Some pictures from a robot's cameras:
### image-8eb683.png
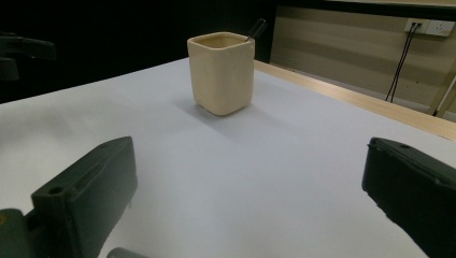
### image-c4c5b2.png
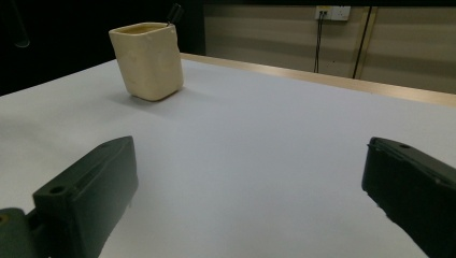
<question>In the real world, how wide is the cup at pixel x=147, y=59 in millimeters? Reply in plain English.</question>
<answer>Best guess: 96 millimetres.</answer>
